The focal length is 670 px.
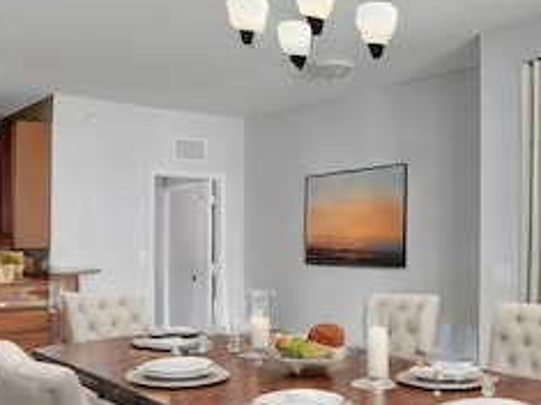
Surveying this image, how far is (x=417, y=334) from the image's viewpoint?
3140 millimetres

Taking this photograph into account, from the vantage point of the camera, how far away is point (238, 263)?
6.89m

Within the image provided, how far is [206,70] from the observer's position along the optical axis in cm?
505

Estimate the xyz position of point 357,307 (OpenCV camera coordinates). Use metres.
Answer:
(0.76, 0.89, 5.51)

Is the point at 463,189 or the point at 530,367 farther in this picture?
the point at 463,189

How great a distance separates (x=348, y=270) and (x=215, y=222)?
1765 mm

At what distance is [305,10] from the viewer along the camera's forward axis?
7.70 feet

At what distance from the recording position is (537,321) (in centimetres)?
269

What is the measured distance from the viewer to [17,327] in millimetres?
4928

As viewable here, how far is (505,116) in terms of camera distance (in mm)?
3808

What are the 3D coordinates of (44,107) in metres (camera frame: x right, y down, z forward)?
(-1.91, -0.81, 6.19)

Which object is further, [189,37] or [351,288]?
[351,288]

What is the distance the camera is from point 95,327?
3.74 m

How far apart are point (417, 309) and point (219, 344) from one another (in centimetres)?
96

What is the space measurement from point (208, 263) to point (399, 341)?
3.84m

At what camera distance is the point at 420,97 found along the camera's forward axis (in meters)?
5.07

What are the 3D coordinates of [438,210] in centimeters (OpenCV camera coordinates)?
(127, 7, 485)

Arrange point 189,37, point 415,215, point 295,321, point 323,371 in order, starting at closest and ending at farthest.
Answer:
point 323,371
point 189,37
point 415,215
point 295,321

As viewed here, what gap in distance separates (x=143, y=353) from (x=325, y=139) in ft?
11.5

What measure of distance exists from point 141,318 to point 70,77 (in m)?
2.34

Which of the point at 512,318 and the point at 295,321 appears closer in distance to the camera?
the point at 512,318

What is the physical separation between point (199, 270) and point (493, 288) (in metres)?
3.69

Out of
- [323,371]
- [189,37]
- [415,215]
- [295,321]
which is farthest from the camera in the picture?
[295,321]
